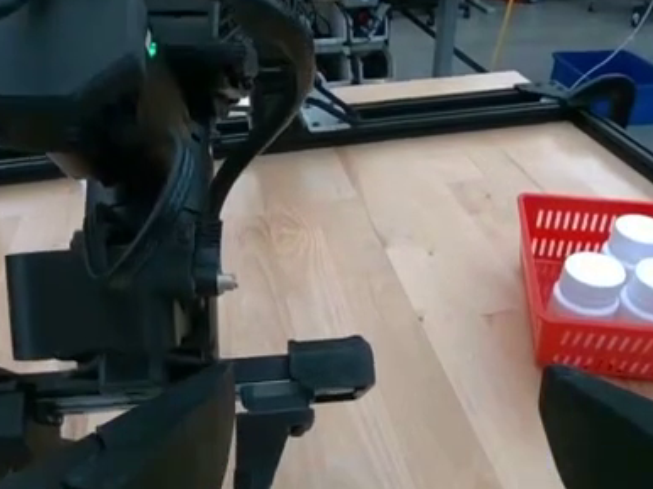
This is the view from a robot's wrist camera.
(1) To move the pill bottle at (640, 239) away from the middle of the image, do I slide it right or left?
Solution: right
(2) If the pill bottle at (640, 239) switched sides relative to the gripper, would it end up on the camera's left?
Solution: yes
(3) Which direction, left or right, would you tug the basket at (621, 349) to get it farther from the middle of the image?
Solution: right
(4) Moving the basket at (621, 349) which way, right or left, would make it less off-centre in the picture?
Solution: left
